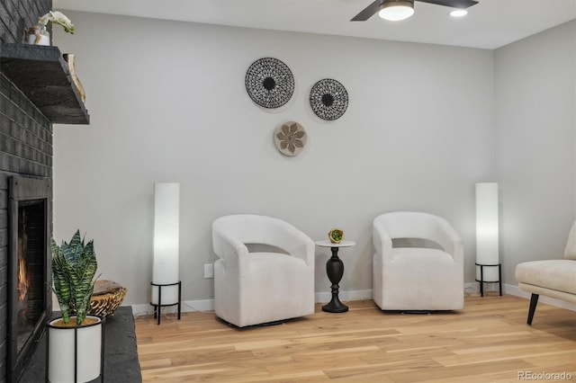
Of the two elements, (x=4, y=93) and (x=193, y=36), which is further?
(x=193, y=36)

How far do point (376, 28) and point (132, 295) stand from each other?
314 cm

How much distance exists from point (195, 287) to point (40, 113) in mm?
2345

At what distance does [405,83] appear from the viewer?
203 inches

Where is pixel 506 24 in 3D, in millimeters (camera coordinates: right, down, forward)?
(1921, -1469, 4629)

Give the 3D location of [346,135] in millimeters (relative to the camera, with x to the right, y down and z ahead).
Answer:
(556, -530, 4957)

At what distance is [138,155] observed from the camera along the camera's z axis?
4.38 m

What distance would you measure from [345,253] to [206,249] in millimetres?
1318

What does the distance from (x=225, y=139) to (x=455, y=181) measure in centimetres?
238

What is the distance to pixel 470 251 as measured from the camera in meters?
5.34

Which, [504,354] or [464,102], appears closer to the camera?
[504,354]

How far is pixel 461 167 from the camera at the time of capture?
534 centimetres

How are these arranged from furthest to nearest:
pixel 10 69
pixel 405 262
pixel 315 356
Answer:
1. pixel 405 262
2. pixel 315 356
3. pixel 10 69

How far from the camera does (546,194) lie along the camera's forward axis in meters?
4.79

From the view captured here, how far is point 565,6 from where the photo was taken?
4.20 m

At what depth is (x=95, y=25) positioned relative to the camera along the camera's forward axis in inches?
168

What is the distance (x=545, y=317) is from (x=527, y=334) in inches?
23.4

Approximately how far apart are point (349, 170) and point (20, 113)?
3336 mm

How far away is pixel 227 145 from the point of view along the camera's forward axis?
4.60 m

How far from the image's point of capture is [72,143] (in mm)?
4211

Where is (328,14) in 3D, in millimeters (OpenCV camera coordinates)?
(339, -1462, 4348)

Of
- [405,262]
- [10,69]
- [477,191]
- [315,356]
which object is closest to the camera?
[10,69]
